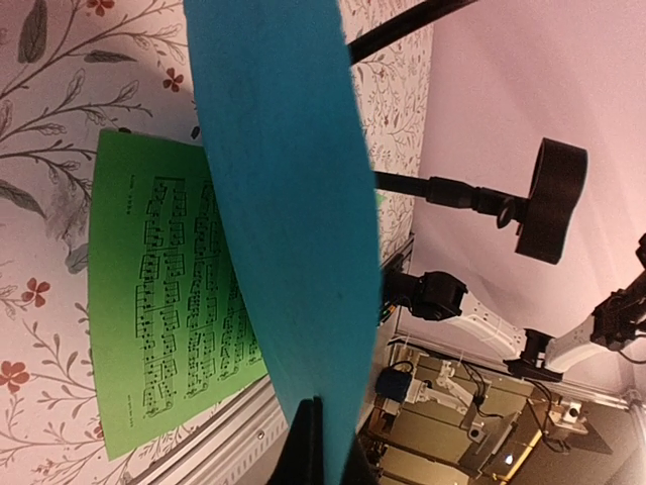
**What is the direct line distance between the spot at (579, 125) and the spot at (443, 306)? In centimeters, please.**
50.1

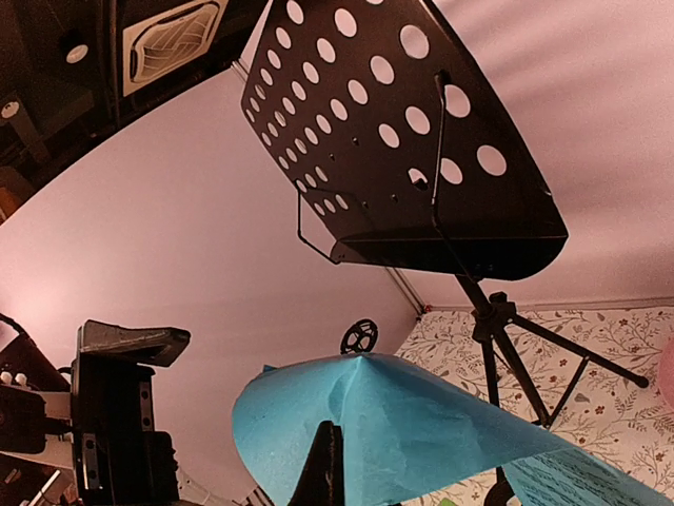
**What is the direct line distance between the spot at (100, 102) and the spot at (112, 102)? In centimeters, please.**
16.9

